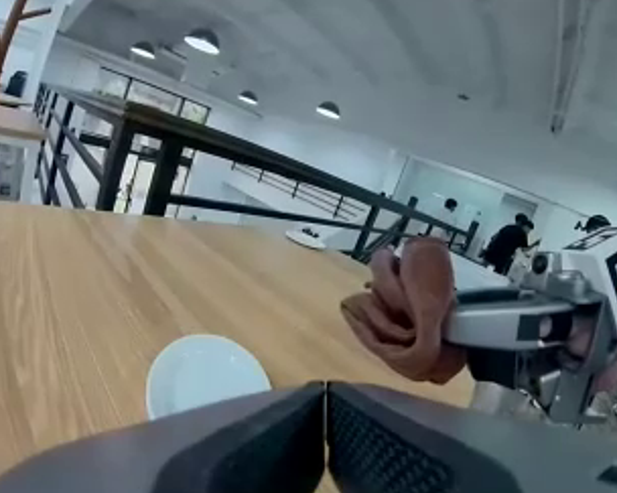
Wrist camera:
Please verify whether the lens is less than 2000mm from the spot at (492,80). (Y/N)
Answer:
N
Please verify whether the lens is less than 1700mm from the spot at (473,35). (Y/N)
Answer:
N
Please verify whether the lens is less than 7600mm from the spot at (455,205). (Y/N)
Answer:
Y
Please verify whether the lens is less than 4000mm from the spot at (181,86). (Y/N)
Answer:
N
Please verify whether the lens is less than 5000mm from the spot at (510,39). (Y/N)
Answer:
Y
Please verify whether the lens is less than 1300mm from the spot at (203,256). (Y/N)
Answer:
Y
